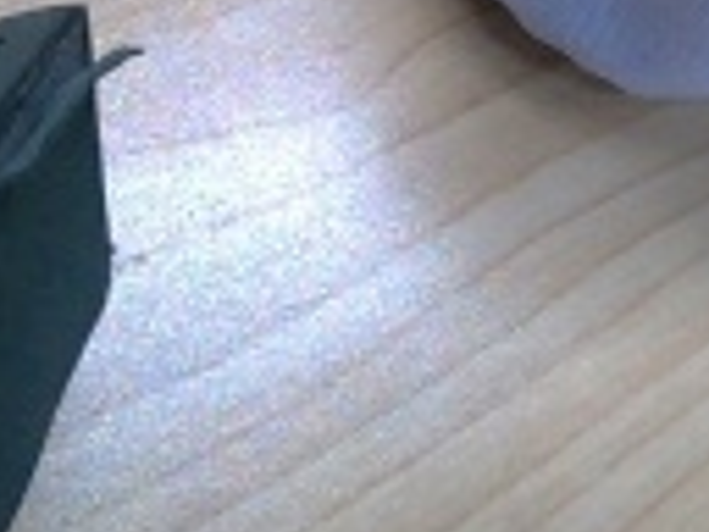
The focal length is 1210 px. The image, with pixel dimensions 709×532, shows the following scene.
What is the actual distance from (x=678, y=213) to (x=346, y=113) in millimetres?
48

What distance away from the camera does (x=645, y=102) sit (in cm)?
16.7

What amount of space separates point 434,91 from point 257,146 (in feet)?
0.086

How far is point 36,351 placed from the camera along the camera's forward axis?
0.280ft

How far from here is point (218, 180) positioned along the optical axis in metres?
0.138

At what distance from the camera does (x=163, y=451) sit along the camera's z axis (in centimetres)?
12.5

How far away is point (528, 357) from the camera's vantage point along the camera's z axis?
14.4cm

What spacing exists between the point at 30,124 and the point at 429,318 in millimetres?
67

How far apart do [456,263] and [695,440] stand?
36mm

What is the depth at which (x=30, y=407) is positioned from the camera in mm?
85

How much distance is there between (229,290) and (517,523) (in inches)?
1.60

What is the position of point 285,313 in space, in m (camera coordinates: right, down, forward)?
(-0.008, 0.005, 0.135)

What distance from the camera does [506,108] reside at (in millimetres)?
157

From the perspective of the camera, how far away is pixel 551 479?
13.9cm

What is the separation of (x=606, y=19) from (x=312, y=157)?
0.129 ft

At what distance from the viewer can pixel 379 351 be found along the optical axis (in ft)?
0.452

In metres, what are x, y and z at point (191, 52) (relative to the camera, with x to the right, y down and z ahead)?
(-0.020, -0.026, 0.143)

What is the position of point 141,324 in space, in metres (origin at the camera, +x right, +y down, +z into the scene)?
(-0.022, 0.006, 0.129)
